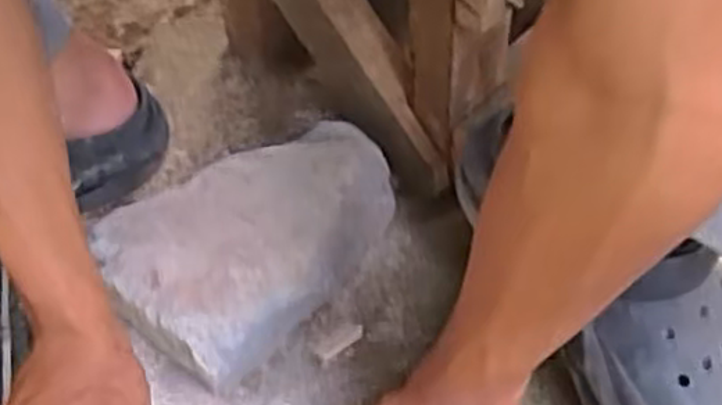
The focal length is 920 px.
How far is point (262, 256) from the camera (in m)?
0.599
